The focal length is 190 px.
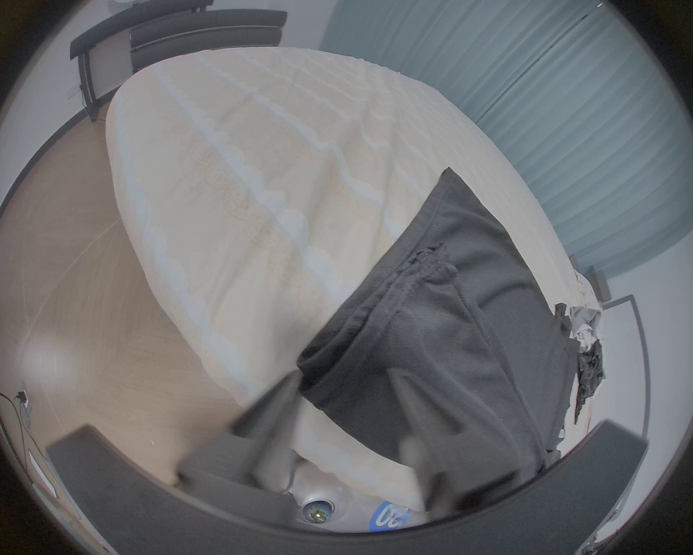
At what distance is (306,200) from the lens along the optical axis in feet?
0.408

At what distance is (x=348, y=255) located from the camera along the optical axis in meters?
0.125

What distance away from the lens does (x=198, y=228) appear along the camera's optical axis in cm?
9.3

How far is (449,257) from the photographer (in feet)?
0.525

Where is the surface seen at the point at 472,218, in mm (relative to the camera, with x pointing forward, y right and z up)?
(205, 161, 75)

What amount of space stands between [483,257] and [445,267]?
0.268ft

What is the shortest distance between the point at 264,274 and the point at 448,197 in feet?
0.721

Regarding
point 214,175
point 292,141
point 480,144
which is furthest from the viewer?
point 480,144

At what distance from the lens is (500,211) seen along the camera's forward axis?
29.1 cm

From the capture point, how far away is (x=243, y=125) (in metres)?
0.128

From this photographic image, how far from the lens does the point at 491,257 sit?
0.196m

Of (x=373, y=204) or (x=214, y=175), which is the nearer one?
(x=214, y=175)

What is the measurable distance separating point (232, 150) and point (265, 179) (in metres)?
0.044

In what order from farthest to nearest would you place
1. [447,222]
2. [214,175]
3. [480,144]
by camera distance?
[480,144] → [447,222] → [214,175]

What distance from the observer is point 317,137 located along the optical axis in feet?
0.509

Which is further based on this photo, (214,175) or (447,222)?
(447,222)

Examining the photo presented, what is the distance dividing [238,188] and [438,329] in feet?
0.608

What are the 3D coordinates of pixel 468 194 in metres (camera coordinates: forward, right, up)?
(0.221, 0.172, 0.117)

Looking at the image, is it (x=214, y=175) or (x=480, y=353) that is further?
(x=480, y=353)

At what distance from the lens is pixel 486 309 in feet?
0.543

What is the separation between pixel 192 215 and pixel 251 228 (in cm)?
4.0

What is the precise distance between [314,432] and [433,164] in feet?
1.065

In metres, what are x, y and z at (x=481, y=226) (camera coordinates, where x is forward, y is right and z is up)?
(0.210, 0.179, 0.068)
